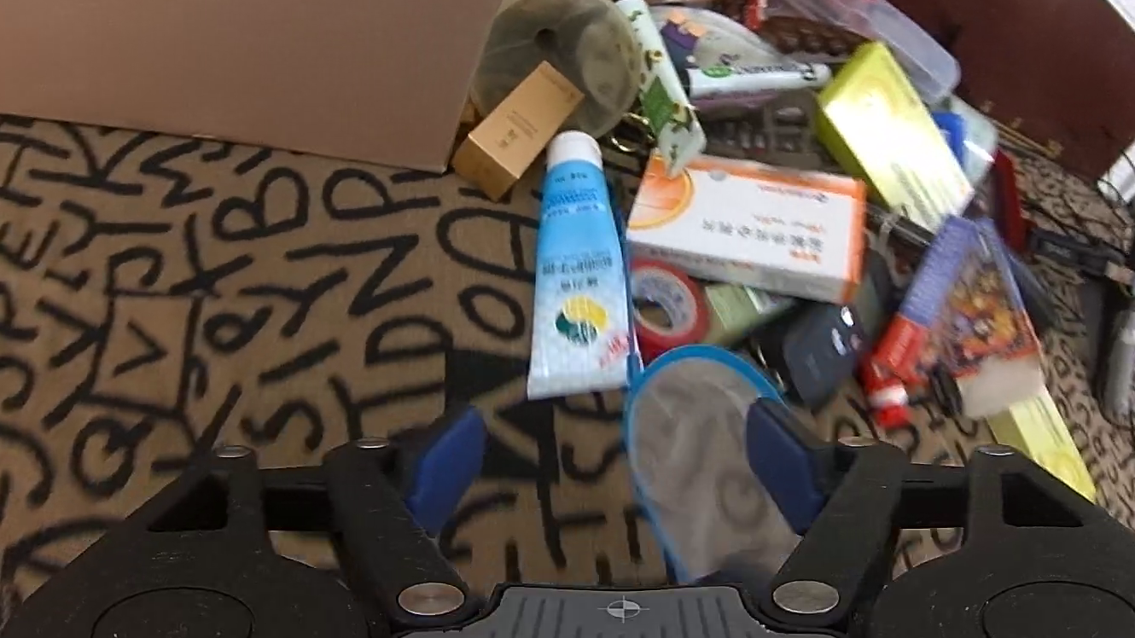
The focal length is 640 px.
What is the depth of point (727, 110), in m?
0.331
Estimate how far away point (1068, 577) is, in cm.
5.3
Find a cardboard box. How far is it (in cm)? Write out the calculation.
Location: (509, 141)
Edges: (494, 109), (542, 152)
Span in pixels = sqrt((542 - 494)**2 + (152 - 109)**2) = 64 px
True span ~ 3.1 cm
Depth = focal length * true span / span in pixels = 640 * 3.1 / 64 = 31.0 cm
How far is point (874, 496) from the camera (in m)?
0.084
